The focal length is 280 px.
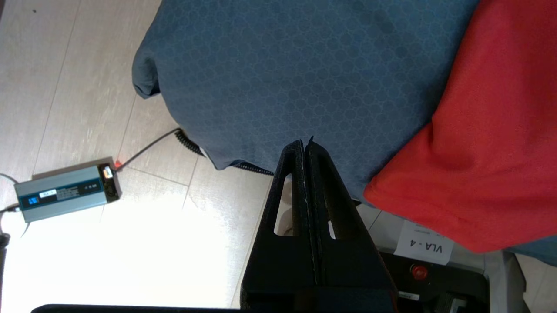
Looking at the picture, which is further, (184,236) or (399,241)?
(184,236)

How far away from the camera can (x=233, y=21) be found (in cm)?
17.3

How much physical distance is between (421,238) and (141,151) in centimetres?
69.8

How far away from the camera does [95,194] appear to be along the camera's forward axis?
71.9 cm

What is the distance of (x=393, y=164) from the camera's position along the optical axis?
194 mm

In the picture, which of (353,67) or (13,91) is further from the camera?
(13,91)

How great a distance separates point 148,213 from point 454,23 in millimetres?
792

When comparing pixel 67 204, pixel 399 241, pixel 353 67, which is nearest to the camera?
pixel 353 67

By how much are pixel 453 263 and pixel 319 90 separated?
1.732 feet

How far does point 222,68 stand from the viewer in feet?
0.61

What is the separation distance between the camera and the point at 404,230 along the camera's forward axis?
1.705ft

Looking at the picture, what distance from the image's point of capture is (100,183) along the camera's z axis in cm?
71.9

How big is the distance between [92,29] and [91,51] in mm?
57

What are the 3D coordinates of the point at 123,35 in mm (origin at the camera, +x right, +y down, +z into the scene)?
(-410, -330, 736)

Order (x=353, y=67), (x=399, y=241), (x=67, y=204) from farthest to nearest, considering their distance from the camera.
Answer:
1. (x=67, y=204)
2. (x=399, y=241)
3. (x=353, y=67)

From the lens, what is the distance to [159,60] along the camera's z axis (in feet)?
0.66

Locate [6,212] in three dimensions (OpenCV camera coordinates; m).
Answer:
(-0.742, 0.139, 0.761)

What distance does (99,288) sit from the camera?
2.575 ft

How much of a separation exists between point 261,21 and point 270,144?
8.7 centimetres

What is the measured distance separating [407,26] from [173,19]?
14.7cm

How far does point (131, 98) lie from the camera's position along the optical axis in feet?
2.46

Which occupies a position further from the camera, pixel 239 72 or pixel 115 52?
pixel 115 52

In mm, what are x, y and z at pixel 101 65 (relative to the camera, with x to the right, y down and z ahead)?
(-472, -254, 742)
